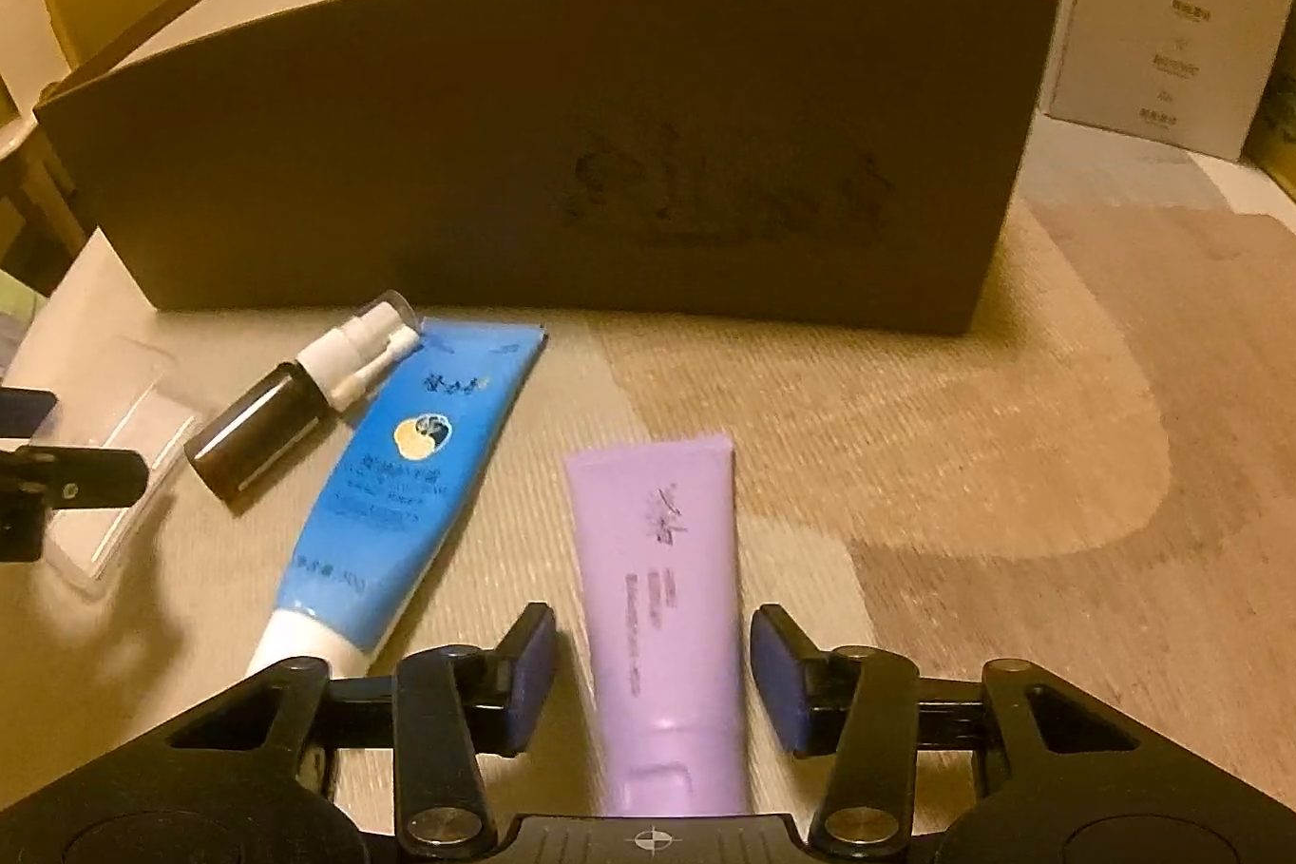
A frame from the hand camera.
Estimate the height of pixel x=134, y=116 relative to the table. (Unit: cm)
10.0 centimetres
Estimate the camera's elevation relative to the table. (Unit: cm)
16.4 centimetres
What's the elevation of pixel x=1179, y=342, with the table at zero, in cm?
0.0 centimetres
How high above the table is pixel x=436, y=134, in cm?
7.2 centimetres
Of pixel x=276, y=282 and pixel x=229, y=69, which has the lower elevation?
Pixel x=276, y=282
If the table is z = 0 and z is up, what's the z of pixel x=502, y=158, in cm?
6.3 centimetres
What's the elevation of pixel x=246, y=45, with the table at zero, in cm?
11.2 centimetres
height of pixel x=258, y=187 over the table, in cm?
6.1 centimetres
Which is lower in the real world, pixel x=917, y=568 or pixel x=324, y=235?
Pixel x=917, y=568
